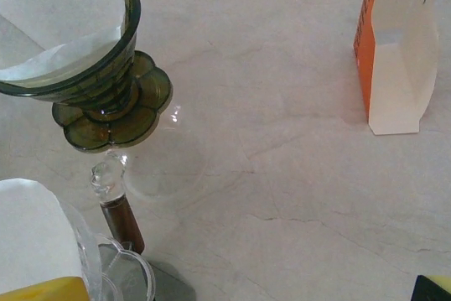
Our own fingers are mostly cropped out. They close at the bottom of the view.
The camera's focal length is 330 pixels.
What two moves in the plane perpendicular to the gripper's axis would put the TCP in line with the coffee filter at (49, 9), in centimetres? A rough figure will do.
left 13 cm, up 7 cm

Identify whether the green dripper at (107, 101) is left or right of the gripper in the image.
left

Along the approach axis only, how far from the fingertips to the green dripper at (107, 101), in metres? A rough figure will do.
0.16 m

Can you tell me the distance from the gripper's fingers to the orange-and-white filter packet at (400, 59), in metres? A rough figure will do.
0.38 m

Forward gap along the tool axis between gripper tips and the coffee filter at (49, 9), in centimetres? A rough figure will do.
16 cm

